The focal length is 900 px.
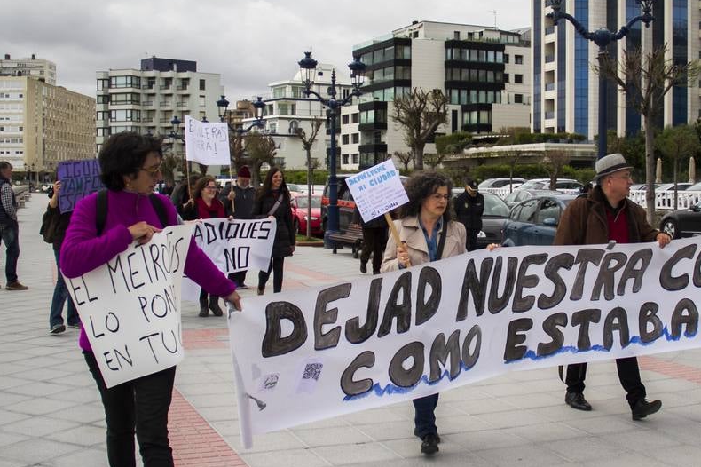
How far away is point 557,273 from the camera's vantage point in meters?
6.02

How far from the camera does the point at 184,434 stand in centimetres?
620

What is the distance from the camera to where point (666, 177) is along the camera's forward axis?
6771 cm

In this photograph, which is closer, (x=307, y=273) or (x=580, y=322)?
(x=580, y=322)

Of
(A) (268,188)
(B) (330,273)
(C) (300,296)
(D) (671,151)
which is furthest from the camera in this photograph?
(D) (671,151)

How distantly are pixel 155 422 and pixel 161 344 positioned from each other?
13.7 inches

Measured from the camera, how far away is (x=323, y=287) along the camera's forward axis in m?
5.24

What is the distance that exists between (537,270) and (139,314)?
2.79 meters

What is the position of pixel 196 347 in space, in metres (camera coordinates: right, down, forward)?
(-1.60, 1.20, 9.66)

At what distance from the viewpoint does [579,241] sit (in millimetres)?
6310

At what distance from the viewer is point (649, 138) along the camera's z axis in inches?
712

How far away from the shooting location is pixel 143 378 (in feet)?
13.7

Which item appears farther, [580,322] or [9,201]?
[9,201]

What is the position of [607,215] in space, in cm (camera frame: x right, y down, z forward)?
(185, -13, 634)

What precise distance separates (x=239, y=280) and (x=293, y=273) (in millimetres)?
2914

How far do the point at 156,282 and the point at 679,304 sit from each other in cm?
385

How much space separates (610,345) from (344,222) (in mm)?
19582

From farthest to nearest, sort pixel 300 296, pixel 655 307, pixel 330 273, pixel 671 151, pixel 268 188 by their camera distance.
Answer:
pixel 671 151 > pixel 330 273 > pixel 268 188 > pixel 655 307 > pixel 300 296

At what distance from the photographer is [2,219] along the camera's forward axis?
576 inches

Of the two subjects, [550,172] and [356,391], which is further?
[550,172]

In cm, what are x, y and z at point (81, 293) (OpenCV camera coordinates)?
(-123, 28, 428)

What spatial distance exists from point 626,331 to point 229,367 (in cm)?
392

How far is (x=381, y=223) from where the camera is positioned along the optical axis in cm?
1427
